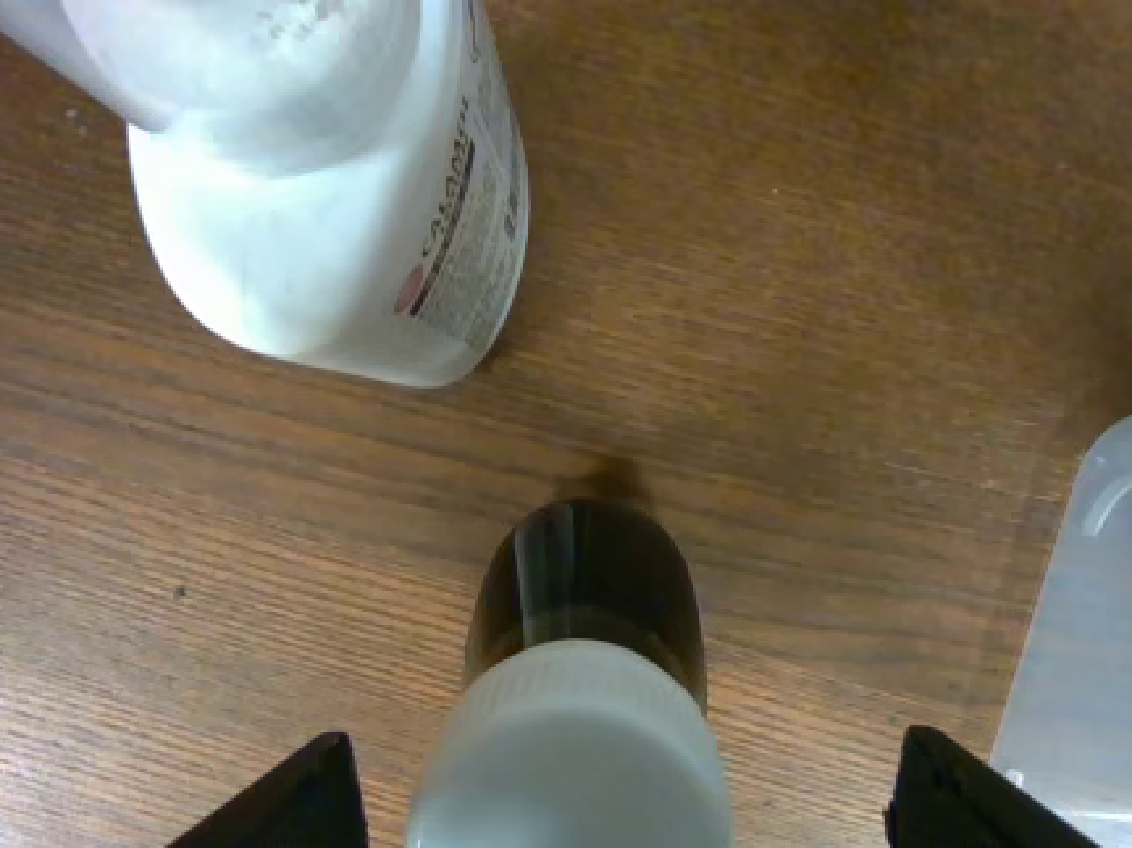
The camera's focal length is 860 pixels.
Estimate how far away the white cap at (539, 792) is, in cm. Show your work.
Physical size ≈ 2.8 cm
Edges: (418, 792), (726, 792)
Size in pixels = 726 - 418 = 308 px
Depth = focal length × physical size / size in pixels = 860 × 2.8 / 308 = 7.8 cm
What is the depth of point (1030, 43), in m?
0.182
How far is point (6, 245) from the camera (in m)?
0.182
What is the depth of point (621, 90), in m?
0.181
